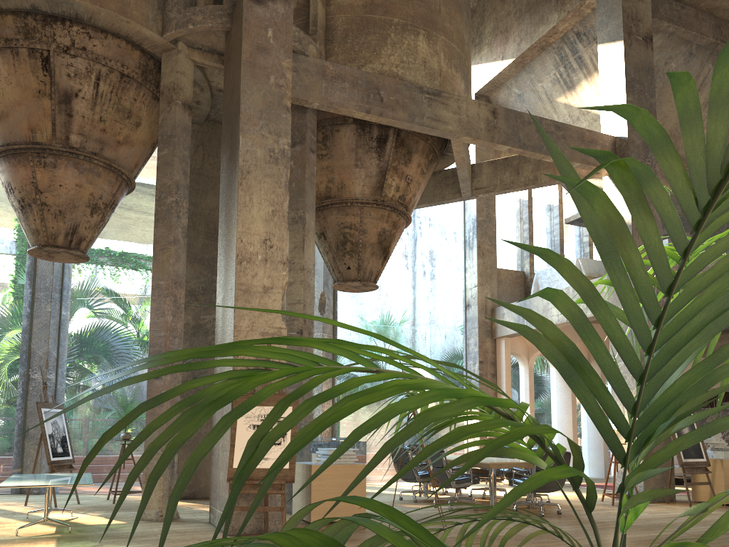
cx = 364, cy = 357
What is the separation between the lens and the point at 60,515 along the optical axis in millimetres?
8351

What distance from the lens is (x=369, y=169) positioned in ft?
33.3

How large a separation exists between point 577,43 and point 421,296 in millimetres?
44829

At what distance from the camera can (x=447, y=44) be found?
10.0m

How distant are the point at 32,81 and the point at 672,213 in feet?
31.4

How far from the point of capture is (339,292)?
55.1 m

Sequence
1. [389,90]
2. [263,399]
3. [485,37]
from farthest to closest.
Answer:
[485,37] > [389,90] > [263,399]

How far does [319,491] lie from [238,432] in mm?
1589

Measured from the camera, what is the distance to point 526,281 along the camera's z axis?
15427 mm

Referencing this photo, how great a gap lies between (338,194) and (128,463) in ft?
106

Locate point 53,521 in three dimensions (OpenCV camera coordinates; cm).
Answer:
(-350, 184, 704)

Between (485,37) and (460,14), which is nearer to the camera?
(460,14)

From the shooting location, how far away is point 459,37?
1036 centimetres

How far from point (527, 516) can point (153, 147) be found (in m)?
10.3

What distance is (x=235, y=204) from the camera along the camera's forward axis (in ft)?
23.9

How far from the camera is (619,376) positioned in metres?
0.53

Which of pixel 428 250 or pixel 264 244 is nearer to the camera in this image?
pixel 264 244

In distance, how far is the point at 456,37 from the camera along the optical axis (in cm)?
1027

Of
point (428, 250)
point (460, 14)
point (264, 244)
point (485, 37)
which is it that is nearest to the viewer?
point (264, 244)

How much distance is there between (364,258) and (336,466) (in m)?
4.18

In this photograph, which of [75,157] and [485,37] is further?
[485,37]

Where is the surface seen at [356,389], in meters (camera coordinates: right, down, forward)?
(-0.69, 2.68, 52.77)

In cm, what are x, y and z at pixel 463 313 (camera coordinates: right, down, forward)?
(804, -359, 5068)
